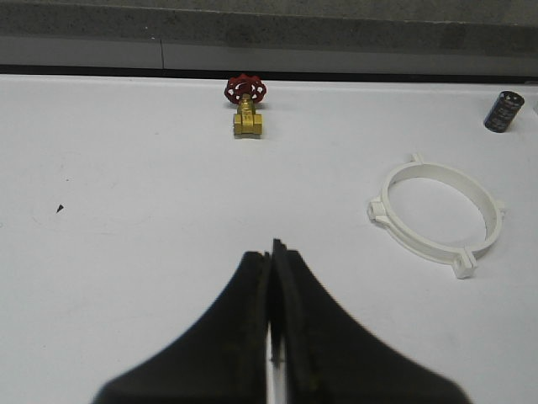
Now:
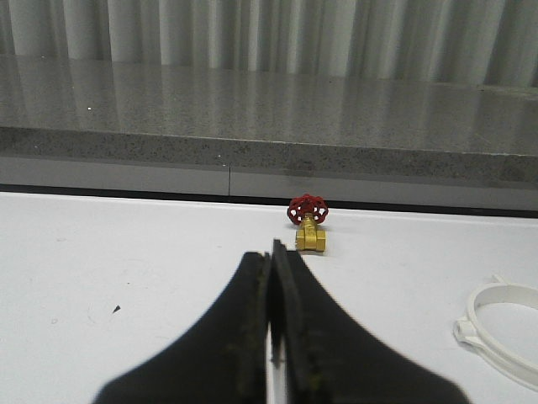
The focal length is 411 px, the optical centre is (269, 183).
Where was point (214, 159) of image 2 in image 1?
[141, 31]
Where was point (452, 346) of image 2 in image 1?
[365, 223]
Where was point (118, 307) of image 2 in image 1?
[61, 206]
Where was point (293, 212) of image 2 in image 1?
[231, 92]
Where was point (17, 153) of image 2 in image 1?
out of view
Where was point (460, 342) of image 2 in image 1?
[371, 220]
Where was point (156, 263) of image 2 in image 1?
[93, 155]
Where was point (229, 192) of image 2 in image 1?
[162, 65]
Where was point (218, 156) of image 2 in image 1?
[145, 29]
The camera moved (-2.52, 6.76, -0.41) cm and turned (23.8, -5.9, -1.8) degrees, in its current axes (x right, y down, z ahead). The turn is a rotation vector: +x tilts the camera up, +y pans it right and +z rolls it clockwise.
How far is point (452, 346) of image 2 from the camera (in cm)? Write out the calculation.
In image 1: (365, 223)
Lens distortion: small
With the camera's turn undone = (365, 223) rotated by (-23.8, 5.9, 1.8) degrees = (425, 424)
Disparity in y = 424 - 346 = 78 px
Pixels from centre = 424 - 183 = 241 px
Depth = (focal length * move down - pixels from centre * move ahead) / disparity = (411 * 6.76 - 241 * (-0.41)) / 78 = (2778.36 - (-98.81)) / 78 = 2877.17 / 78 = 36.9 cm
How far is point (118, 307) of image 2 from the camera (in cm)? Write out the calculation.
In image 1: (61, 206)
Lens distortion: small
With the camera's turn undone = (61, 206) rotated by (-23.8, 5.9, 1.8) degrees = (89, 380)
Disparity in y = 380 - 307 = 73 px
Pixels from centre = 380 - 183 = 197 px
Depth = (focal length * move down - pixels from centre * move ahead) / disparity = (411 * 6.76 - 197 * (-0.41)) / 73 = (2778.36 - (-80.77)) / 73 = 2859.13 / 73 = 39.2 cm
